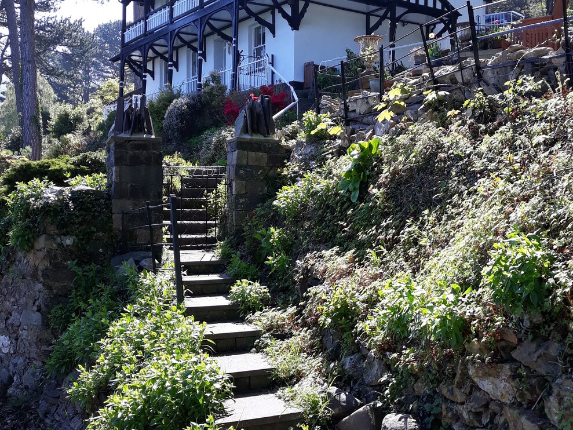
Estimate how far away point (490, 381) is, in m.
4.324
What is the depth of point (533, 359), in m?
4.086
